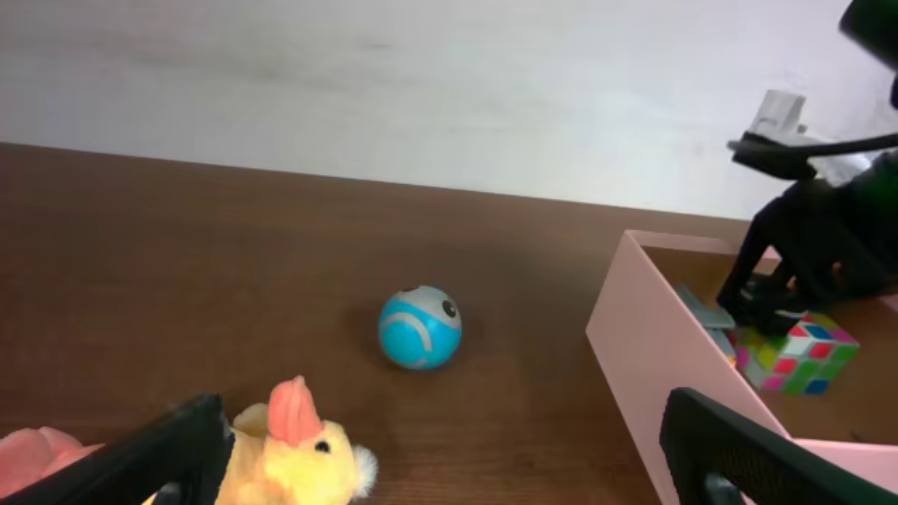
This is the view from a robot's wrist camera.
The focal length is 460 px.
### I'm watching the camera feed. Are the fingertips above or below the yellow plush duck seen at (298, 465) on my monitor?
Above.

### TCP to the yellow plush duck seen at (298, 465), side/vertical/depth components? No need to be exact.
Left: 7 cm, then down: 11 cm, then forward: 7 cm.

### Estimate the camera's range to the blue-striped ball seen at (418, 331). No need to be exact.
30 cm.

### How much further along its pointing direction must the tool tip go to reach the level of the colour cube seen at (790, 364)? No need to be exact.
19 cm.

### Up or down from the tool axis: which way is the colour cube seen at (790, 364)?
Down.

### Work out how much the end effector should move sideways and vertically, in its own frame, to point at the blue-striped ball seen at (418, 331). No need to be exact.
Left: 2 cm, then down: 10 cm.

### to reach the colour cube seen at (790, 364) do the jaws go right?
Yes.

